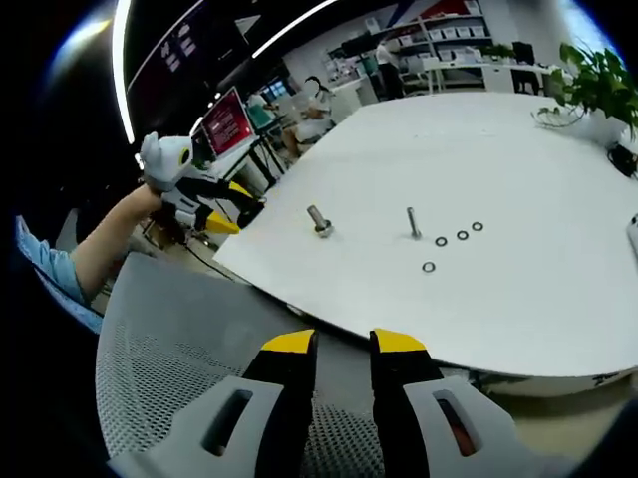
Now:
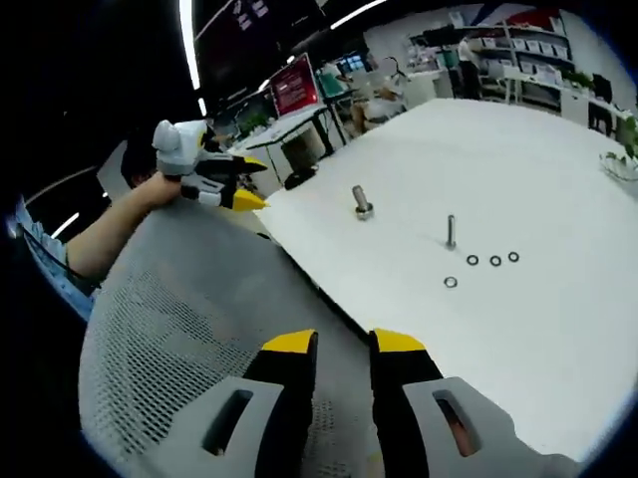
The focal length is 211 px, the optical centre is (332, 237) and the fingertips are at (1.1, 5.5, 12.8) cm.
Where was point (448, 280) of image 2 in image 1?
[425, 266]
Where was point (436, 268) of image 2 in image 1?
[407, 260]
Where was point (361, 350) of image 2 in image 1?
[357, 356]
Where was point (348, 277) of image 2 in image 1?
[327, 294]
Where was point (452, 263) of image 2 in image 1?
[421, 250]
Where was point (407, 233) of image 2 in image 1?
[370, 237]
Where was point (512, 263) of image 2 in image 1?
[478, 232]
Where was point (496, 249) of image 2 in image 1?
[460, 225]
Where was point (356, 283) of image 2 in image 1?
[336, 297]
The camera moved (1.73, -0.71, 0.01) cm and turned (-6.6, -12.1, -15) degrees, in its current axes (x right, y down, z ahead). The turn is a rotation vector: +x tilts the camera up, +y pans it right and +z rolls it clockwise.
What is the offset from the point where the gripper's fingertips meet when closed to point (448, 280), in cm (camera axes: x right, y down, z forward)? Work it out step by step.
In image 1: (425, 266)
Lens distortion: too large to triangulate
Depth ≈ 25.4 cm
Right of the camera ≈ 15.8 cm
Down from the camera ≈ 5.9 cm
Offset = (right, down, depth) − fingertips = (15.8, 5.9, 25.4) − (1.1, 5.5, 12.8) = (14.7, 0.4, 12.6) cm
Between the fingers? no
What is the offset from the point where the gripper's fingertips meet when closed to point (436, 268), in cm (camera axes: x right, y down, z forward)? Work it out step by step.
In image 1: (407, 260)
Lens distortion: too large to triangulate
Depth ≈ 27.6 cm
Right of the camera ≈ 14.9 cm
Down from the camera ≈ 4.4 cm
Offset = (right, down, depth) − fingertips = (14.9, 4.4, 27.6) − (1.1, 5.5, 12.8) = (13.8, -1.1, 14.8) cm
Between the fingers? no
